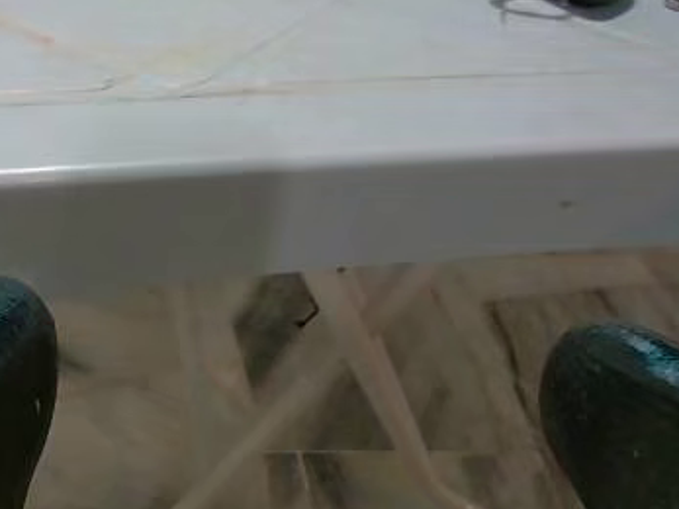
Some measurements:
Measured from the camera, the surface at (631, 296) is 123.9 centimeters away.
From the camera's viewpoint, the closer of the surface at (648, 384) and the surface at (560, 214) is the surface at (648, 384).
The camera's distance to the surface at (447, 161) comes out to 21.5 centimeters.
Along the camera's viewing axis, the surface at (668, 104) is 24.8 centimeters out.
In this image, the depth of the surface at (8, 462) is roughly 7.9 centimeters.
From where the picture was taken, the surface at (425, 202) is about 21.6 centimeters away.
